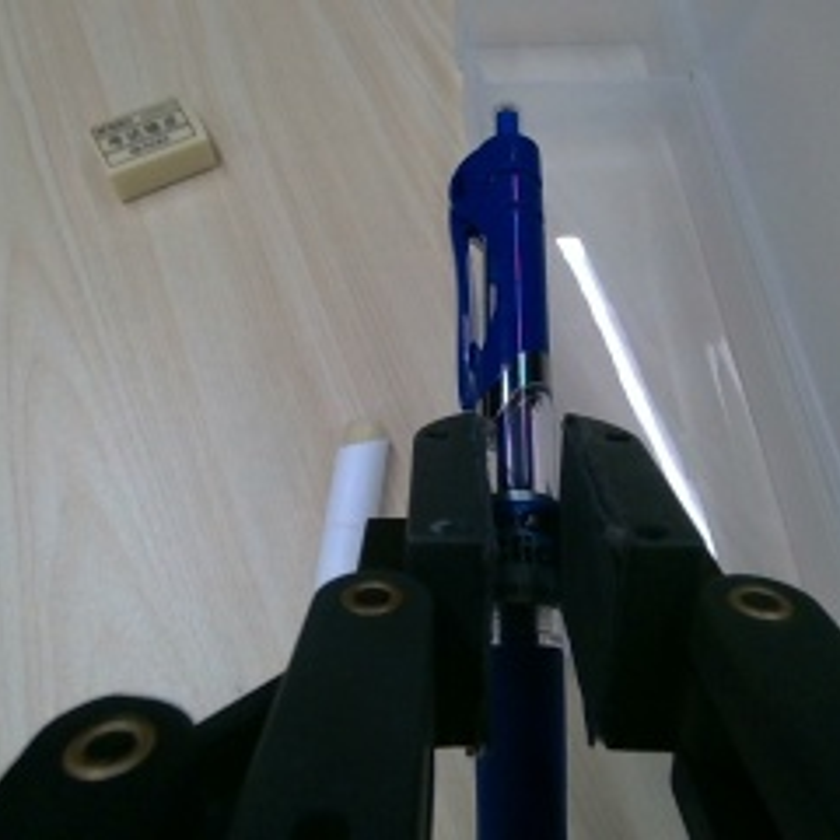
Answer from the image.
What width must the gripper clear to close on the eraser at column 152, row 145?
Answer: 3.0 centimeters
The white pen-like stick at column 358, row 470 is how far from the camera?
Answer: 18.8 centimeters
Who is nearer to the camera, the eraser at column 152, row 145 or the blue pen at column 498, row 176?
Answer: The blue pen
